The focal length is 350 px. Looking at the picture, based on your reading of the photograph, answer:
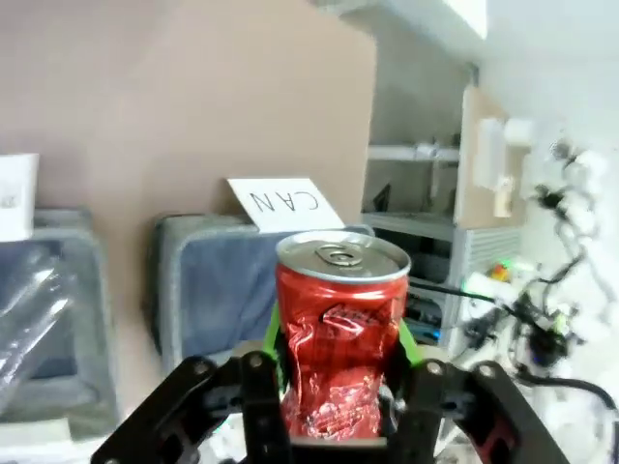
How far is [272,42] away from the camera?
0.401 metres

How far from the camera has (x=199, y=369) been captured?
0.105m

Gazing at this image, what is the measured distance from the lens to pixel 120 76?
0.926 ft

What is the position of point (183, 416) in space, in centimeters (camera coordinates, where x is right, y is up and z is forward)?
(-4.0, -5.0, 9.2)

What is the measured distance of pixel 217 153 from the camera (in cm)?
38.2

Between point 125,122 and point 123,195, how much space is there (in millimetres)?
74

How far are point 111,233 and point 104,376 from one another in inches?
5.64

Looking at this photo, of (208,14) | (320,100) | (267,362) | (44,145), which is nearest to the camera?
(267,362)

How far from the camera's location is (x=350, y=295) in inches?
4.54

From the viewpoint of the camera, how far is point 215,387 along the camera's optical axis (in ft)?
0.339

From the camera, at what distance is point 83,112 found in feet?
0.866

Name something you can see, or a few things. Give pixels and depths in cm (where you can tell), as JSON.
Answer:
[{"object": "red can", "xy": [340, 319], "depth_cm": 11.7}, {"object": "grey CAN basket", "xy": [208, 289]}]

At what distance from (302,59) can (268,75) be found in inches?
2.69

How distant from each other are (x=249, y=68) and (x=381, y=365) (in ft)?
1.283

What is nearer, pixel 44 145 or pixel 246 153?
pixel 44 145

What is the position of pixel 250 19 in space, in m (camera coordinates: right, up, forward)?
(-0.085, 0.291, 0.372)

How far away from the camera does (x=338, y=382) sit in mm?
121

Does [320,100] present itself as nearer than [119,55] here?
No
